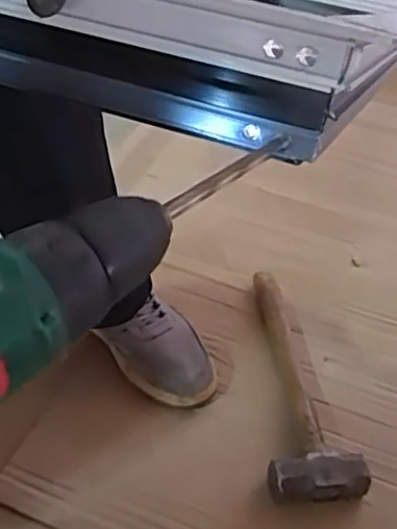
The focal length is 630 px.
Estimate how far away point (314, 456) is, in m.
0.79
